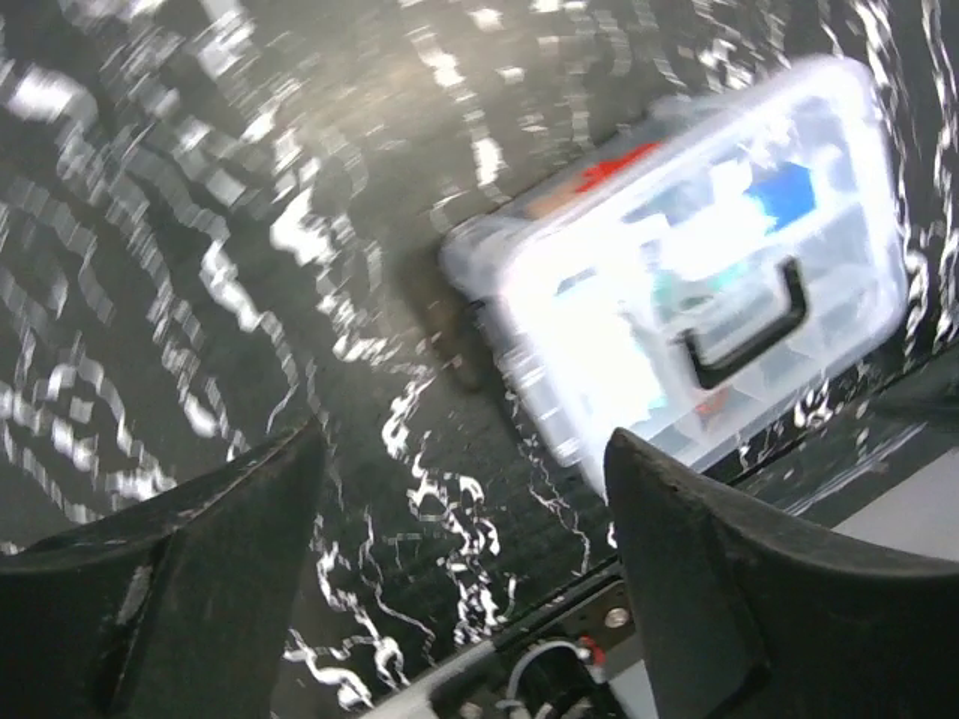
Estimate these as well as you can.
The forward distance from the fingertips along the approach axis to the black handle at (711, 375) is 11.4 cm.
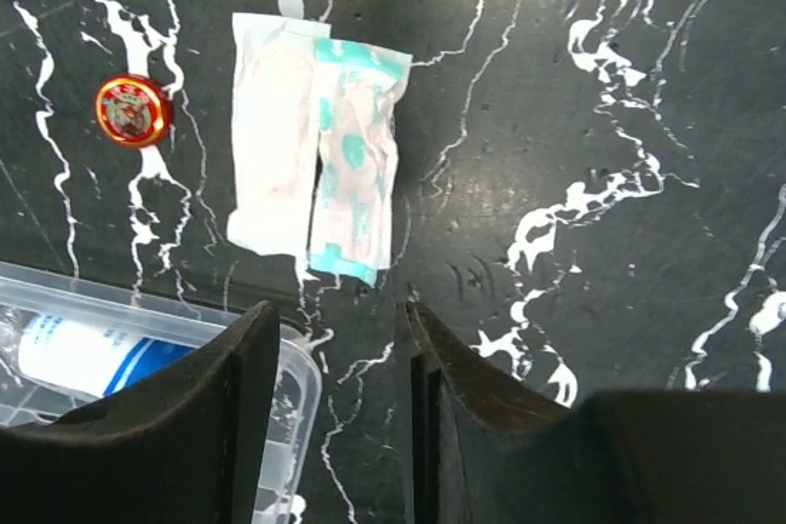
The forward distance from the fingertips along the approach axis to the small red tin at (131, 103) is 8.3 cm.
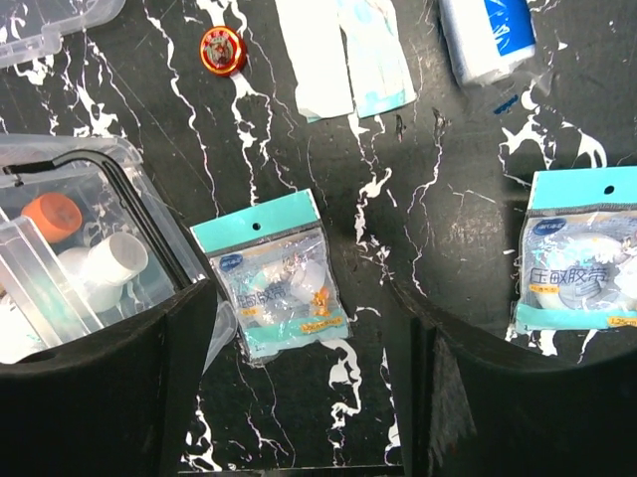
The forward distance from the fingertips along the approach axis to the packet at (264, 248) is 7.1 cm.
